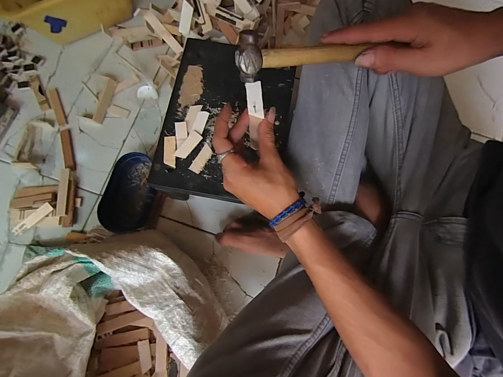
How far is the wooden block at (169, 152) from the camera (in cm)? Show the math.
Opposite edges: (169, 136), (169, 166)
Real size ~ 4.9 cm
Size in pixels = 166 - 136 = 30 px
Focal length ~ 250 px
Distance = focal length * real size / size in pixels = 250 * 4.9 / 30 = 40.8 cm
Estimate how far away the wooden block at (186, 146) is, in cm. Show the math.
Opposite edges: (197, 132), (177, 157)
Real size ~ 5.2 cm
Size in pixels = sqrt((197 - 177)**2 + (157 - 132)**2) = 32 px
Distance = focal length * real size / size in pixels = 250 * 5.2 / 32 = 40.6 cm
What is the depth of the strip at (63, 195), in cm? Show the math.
Opposite edges: (65, 168), (60, 216)
Real size ~ 9.9 cm
Size in pixels = sqrt((65 - 60)**2 + (216 - 168)**2) = 48 px
Distance = focal length * real size / size in pixels = 250 * 9.9 / 48 = 51.6 cm
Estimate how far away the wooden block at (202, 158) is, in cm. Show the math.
Opposite edges: (210, 146), (193, 172)
Real size ~ 4.9 cm
Size in pixels = sqrt((210 - 193)**2 + (172 - 146)**2) = 31 px
Distance = focal length * real size / size in pixels = 250 * 4.9 / 31 = 39.5 cm
